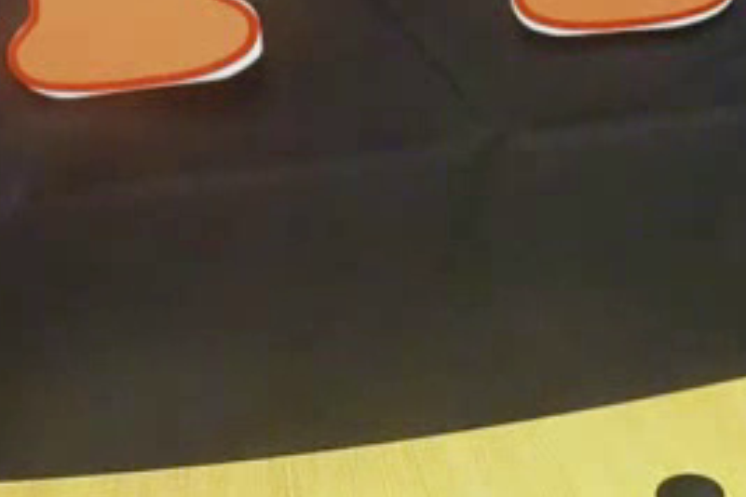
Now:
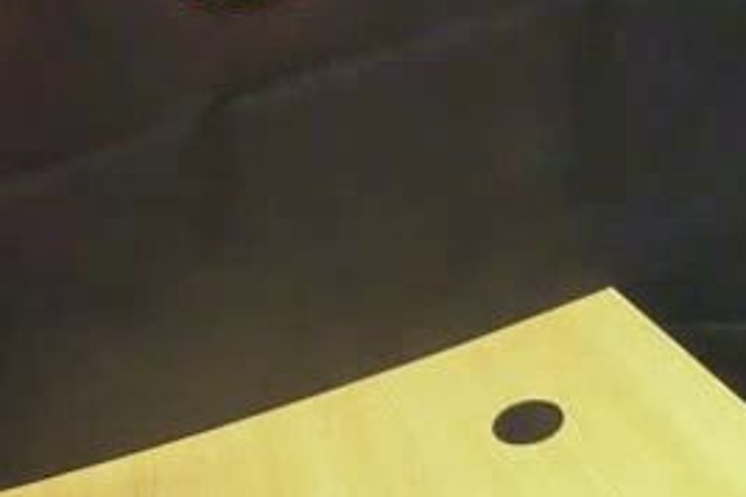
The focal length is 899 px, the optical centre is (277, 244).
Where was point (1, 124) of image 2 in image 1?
[277, 106]
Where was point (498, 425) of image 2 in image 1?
[661, 493]
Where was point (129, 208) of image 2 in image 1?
[376, 218]
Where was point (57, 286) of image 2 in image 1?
[269, 282]
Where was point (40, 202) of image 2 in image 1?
[288, 194]
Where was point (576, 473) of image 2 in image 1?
out of view
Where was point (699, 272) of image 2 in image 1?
out of view
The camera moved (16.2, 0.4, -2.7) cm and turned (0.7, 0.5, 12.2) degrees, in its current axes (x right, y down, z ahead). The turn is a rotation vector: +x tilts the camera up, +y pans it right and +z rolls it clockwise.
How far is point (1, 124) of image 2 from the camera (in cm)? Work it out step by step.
In image 1: (277, 106)
Lens distortion: too large to triangulate
Estimated depth ~ 57.8 cm
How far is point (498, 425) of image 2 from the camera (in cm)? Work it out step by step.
In image 1: (661, 493)
Lens distortion: too large to triangulate
Estimated depth ~ 65.4 cm
